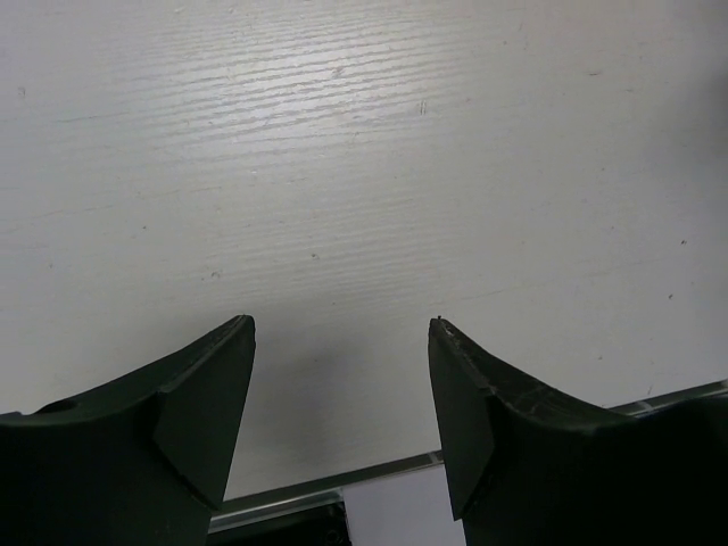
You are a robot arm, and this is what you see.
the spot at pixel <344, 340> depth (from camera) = 25.5 centimeters.
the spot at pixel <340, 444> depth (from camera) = 26.7 centimeters.
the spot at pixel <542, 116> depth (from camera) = 25.0 centimeters.
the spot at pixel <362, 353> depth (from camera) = 25.9 centimeters.
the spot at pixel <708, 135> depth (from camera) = 26.7 centimeters.
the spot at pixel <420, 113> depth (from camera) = 24.0 centimeters.
